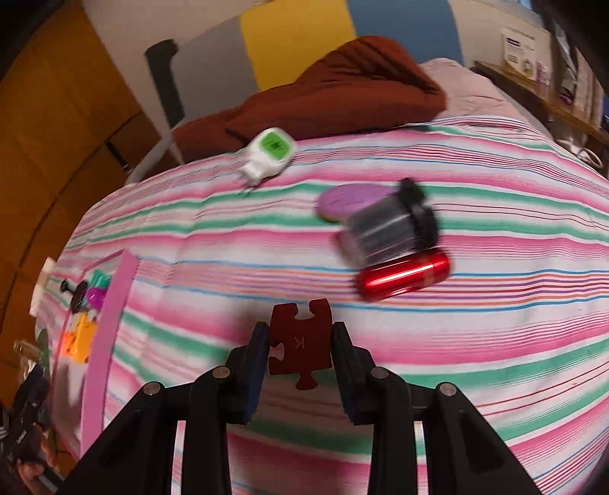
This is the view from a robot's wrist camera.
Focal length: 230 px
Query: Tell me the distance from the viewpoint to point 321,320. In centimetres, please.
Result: 11.6 cm.
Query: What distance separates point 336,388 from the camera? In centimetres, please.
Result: 13.9 cm.
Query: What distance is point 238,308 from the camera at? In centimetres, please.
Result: 19.1 cm.
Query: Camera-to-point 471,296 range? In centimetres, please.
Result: 14.5 cm.
